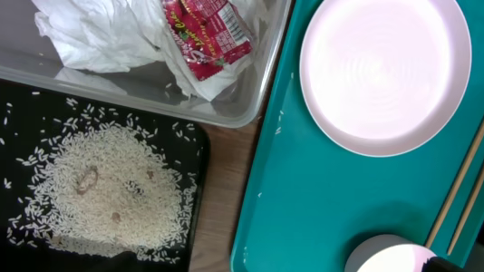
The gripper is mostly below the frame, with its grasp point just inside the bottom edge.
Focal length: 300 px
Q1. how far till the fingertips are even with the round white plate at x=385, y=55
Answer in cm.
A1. ~26.7 centimeters

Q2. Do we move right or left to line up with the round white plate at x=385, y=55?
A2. Right

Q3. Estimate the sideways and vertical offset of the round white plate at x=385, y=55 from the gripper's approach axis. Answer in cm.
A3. 11.2 centimeters to the right / 3.8 centimeters up

